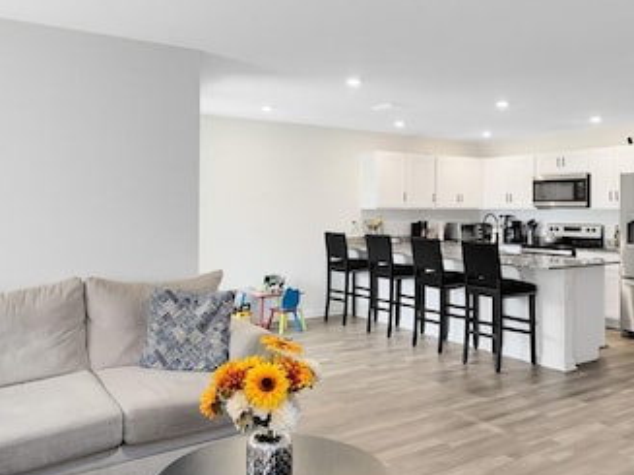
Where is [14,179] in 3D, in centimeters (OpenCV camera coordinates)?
(-174, -34, 324)

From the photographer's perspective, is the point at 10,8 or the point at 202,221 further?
the point at 202,221

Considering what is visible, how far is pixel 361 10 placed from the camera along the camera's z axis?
2996 millimetres

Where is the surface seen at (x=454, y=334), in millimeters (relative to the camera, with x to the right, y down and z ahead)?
(1392, 968, 5894)

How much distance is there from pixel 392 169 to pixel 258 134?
1880 millimetres

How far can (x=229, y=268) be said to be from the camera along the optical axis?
6.53 meters

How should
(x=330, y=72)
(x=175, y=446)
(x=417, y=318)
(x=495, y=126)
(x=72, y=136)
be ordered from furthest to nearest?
(x=495, y=126), (x=417, y=318), (x=330, y=72), (x=72, y=136), (x=175, y=446)

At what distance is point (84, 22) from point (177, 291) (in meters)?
1.66

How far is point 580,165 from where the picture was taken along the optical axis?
7.04 m

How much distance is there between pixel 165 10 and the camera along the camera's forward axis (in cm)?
301

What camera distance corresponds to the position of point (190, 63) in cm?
378

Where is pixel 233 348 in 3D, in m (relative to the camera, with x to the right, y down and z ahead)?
(-0.47, 0.61, 3.24)

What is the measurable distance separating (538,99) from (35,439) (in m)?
4.86

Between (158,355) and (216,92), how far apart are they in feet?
8.87

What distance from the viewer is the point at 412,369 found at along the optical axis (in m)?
4.89

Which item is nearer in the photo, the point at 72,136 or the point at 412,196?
the point at 72,136

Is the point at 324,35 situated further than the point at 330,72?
No

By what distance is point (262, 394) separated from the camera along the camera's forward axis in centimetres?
183

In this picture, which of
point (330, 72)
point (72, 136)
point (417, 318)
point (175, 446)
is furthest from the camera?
point (417, 318)

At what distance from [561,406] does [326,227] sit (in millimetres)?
3846

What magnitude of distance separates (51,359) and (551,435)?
2.90 meters

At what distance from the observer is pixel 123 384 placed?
2.87 meters

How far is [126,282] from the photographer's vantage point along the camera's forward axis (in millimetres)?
3565
